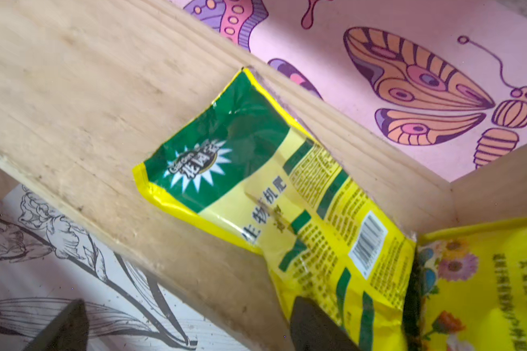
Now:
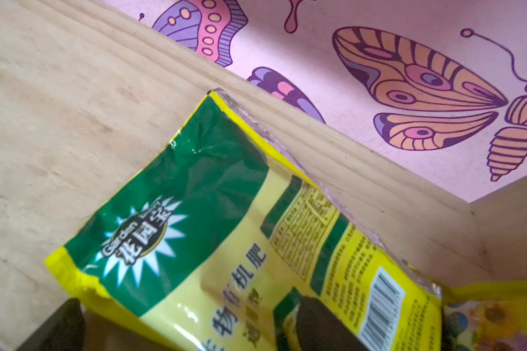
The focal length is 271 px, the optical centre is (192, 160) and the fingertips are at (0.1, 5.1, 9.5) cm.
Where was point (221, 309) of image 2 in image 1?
[258, 208]
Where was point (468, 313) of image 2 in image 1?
[435, 247]
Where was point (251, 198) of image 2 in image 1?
[276, 145]
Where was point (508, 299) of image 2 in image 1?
[464, 236]
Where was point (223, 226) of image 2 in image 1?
[257, 160]
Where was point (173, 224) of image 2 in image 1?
[221, 154]
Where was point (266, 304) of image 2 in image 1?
[286, 217]
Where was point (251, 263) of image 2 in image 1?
[276, 188]
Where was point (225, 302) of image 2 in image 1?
[261, 205]
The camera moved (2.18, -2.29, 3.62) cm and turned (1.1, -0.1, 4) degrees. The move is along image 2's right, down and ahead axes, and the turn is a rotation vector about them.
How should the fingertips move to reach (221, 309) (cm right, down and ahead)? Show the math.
In image 1: (258, 208)
Lens distortion: small
Corrected for the turn = (258, 208) rotated by (-1.1, 0.1, -4) degrees = (262, 209)
Shift in y = 209 - 309 = -100 px
Pixels from centre = 209 - 160 = 49 px
Depth = (focal length * move down - pixels from centre * move ahead) / shift = (271 * (-2.29) - 49 * 3.62) / (-100) = (-620.59 - 177.38) / (-100) = -797.97 / (-100) = 8.0 cm
Right of the camera: about 0.9 cm
Down from the camera: about 4.1 cm
Offset = (right, down, depth) - fingertips = (0.9, 4.1, 8.0) - (0.1, 5.1, 9.5) = (0.8, -1.0, -1.5) cm
Between the fingers? maybe
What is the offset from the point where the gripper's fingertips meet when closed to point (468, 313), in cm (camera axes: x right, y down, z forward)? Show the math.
In image 1: (435, 247)
Lens distortion: small
Corrected for the turn = (435, 247) rotated by (-1.1, 0.1, -4) degrees = (443, 236)
Shift in y = 236 - 313 = -77 px
Pixels from centre = 236 - 160 = 76 px
Depth = (focal length * move down - pixels from centre * move ahead) / shift = (271 * (-2.29) - 76 * 3.62) / (-77) = (-620.59 - 275.12) / (-77) = -895.71 / (-77) = 11.6 cm
Right of the camera: about 11.8 cm
Down from the camera: about 6.1 cm
Offset = (right, down, depth) - fingertips = (11.8, 6.1, 11.6) - (0.1, 5.1, 9.5) = (11.7, 1.0, 2.1) cm
Between the fingers? no
